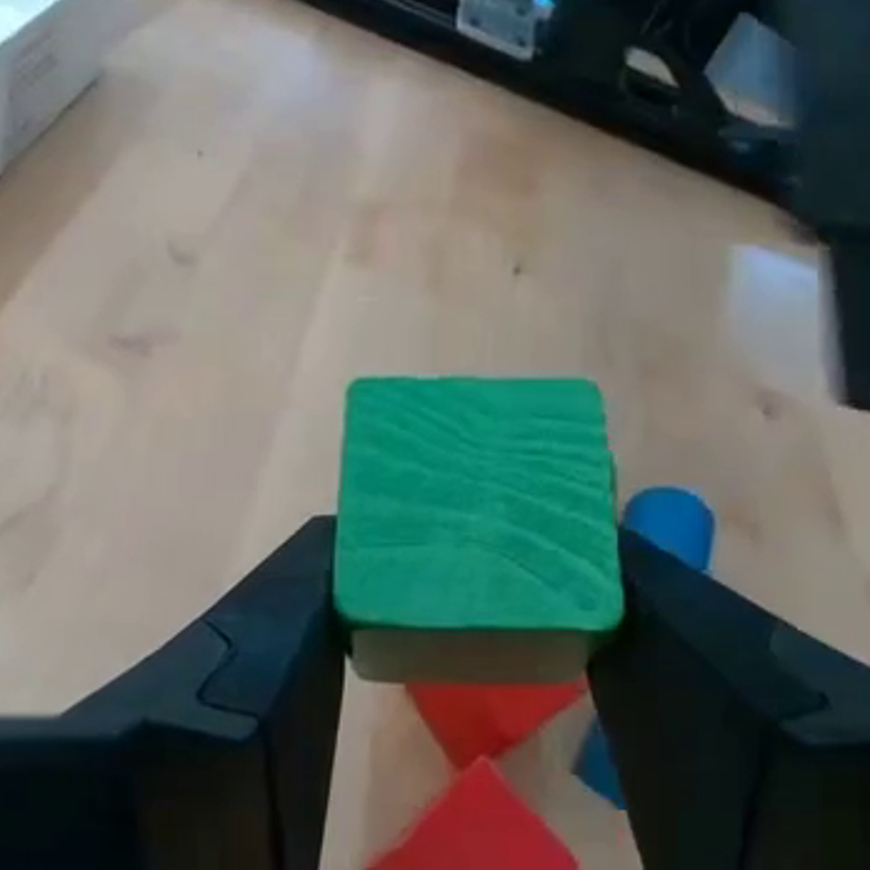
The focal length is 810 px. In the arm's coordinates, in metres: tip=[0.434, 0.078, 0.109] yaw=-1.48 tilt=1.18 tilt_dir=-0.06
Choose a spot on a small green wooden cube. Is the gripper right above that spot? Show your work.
Small green wooden cube: pixel (473, 556)
Where the gripper would land: (459, 569)
Offset right in the picture ≈ -0.008 m
Offset up in the picture ≈ -0.014 m
Picture right, in the arm's axes = (cos(yaw), sin(yaw)) = (cos(-1.48), sin(-1.48)) = (0.091, -0.996)
Picture up, in the arm's axes = (-sin(yaw), cos(yaw)) = (0.996, 0.091)
Move = offset right · picture right + offset up · picture up = -0.008 · (0.091, -0.996) + (-0.014) · (0.996, 0.091) = (-0.015, 0.007) m
New position = tip + move = (0.434, 0.078) + (-0.015, 0.007) = (0.419, 0.085) m
Distance to move = √((-0.015)² + 0.007²) = 0.017 m
Lined up (within 0.02 m)? 0.017 < 0.02, so yes
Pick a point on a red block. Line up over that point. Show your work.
Red block: pixel (481, 831)
Where the gripper would land: (459, 569)
Offset right in the picture ≈ 0.040 m
Offset up in the picture ≈ -0.002 m
Picture right, in the arm's axes = (cos(yaw), sin(yaw)) = (cos(-1.48), sin(-1.48)) = (0.091, -0.996)
Picture up, in the arm's axes = (-sin(yaw), cos(yaw)) = (0.996, 0.091)
Move = offset right · picture right + offset up · picture up = 0.040 · (0.091, -0.996) + (-0.002) · (0.996, 0.091) = (0.002, -0.040) m
New position = tip + move = (0.434, 0.078) + (0.002, -0.040) = (0.436, 0.038) m
Distance to move = √(0.002² + (-0.040)²) = 0.040 m
Already lined up (within 0.02 m)? 0.040 ≥ 0.02, so no
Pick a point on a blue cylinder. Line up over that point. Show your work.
Blue cylinder: pixel (668, 516)
Where the gripper would land: (459, 569)
Offset right in the picture ≈ 0.113 m
Offset up in the picture ≈ 0.101 m
Picture right, in the arm's axes = (cos(yaw), sin(yaw)) = (cos(-1.48), sin(-1.48)) = (0.091, -0.996)
Picture up, in the arm's axes = (-sin(yaw), cos(yaw)) = (0.996, 0.091)
Move = offset right · picture right + offset up · picture up = 0.113 · (0.091, -0.996) + 0.101 · (0.996, 0.091) = (0.111, -0.103) m
New position = tip + move = (0.434, 0.078) + (0.111, -0.103) = (0.545, -0.025) m
Distance to move = √(0.111² + (-0.103)²) = 0.151 m
Already lined up (within 0.02 m)? 0.151 ≥ 0.02, so no
